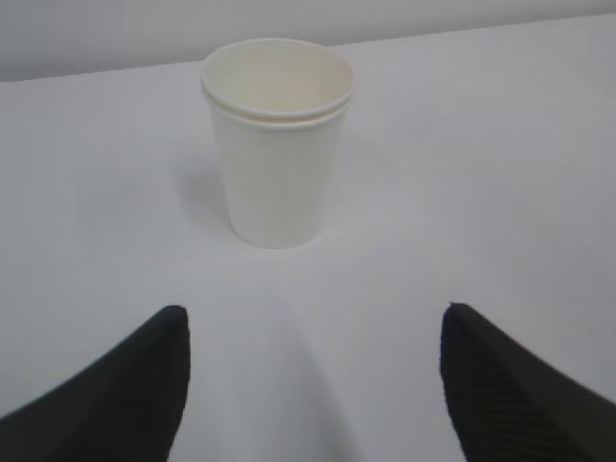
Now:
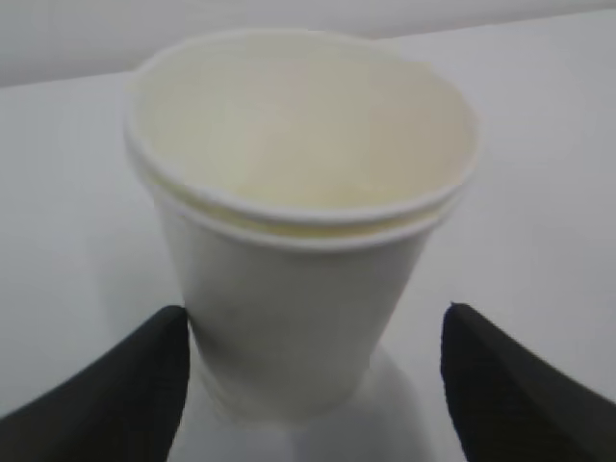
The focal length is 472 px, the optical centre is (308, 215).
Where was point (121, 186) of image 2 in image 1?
[188, 129]
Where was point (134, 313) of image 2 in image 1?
[198, 191]
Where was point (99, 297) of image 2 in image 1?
[179, 183]
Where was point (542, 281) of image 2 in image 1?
[441, 188]
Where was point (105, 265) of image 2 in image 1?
[181, 168]
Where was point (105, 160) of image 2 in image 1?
[177, 114]
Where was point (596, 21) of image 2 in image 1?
[560, 23]
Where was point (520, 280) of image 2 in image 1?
[427, 187]
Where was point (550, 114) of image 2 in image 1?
[488, 93]
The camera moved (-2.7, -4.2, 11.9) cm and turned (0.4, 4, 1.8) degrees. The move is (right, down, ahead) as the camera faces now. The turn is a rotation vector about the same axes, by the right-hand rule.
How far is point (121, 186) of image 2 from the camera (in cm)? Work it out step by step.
Match in image 1: (188, 129)
Lens distortion: small
Corrected for the turn = (188, 129) rotated by (-0.4, -4, -1.8) degrees = (150, 135)
Parallax in y = 135 - 186 = -51 px
Pixels from centre = 135 - 215 = -80 px
Depth = (focal length · move down - pixels from centre · move ahead) / parallax = (472 · (-4.2) - (-80) · 11.9) / (-51) = (-1982.4 - (-952)) / (-51) = -1030.4 / (-51) = 20.2 cm
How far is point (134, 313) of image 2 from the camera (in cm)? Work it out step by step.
Match in image 1: (198, 191)
Lens distortion: small
Corrected for the turn = (198, 191) rotated by (-0.4, -4, -1.8) degrees = (162, 198)
Parallax in y = 198 - 313 = -115 px
Pixels from centre = 198 - 215 = -17 px
Depth = (focal length · move down - pixels from centre · move ahead) / parallax = (472 · (-4.2) - (-17) · 11.9) / (-115) = (-1982.4 - (-202.3)) / (-115) = -1780.1 / (-115) = 15.5 cm
